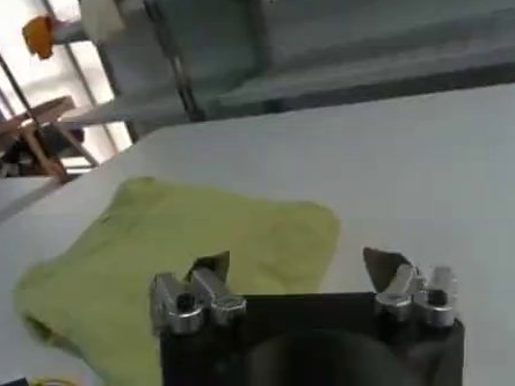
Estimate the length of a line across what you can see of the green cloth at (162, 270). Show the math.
Actual size: about 21.0 cm
Edge pixels: (44, 340), (280, 201)
Size in the image = sqrt((280 - 44)^2 + (340 - 201)^2) = 274 px
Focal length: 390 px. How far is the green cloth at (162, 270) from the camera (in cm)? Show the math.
Depth = focal length * actual size / size in the image = 390 * 21.0 / 274 = 29.9 cm
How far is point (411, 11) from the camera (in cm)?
118.5
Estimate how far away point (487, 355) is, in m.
0.18
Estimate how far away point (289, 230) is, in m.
0.31
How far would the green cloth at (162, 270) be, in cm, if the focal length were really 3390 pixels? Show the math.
Depth = focal length * actual size / size in the image = 3390 * 21.0 / 274 = 259.8 cm
